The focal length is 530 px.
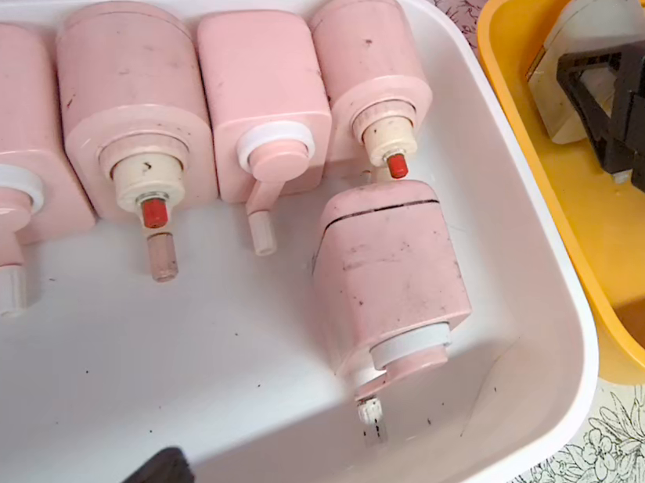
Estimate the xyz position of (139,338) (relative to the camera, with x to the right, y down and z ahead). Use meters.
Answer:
(-0.080, 0.040, 0.281)

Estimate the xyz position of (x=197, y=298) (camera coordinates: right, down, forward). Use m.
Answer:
(-0.057, 0.025, 0.290)

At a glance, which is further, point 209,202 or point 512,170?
point 209,202

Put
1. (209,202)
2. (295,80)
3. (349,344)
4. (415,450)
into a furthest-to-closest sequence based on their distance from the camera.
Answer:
1. (209,202)
2. (415,450)
3. (295,80)
4. (349,344)

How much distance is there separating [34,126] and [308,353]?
0.489 ft

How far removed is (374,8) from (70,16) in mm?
131

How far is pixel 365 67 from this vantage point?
0.803ft

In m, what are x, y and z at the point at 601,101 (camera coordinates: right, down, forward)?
(0.149, -0.071, 0.253)

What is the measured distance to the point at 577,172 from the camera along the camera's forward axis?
340 mm

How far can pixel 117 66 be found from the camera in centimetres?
23.3

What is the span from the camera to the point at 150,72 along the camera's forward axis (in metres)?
0.234

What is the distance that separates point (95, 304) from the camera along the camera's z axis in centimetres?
28.5

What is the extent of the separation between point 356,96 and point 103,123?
0.334 ft

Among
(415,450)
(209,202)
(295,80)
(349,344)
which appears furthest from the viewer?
(209,202)

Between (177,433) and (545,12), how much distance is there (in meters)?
0.302

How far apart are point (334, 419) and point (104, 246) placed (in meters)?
0.138

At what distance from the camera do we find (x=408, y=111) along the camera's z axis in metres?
0.256

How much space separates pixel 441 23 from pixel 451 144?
0.067m

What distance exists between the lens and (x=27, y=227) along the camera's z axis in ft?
0.881

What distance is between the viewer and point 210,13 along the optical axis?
264 millimetres

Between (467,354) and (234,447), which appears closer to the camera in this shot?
(234,447)

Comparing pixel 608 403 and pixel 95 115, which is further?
pixel 608 403

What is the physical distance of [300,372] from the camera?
0.281 metres
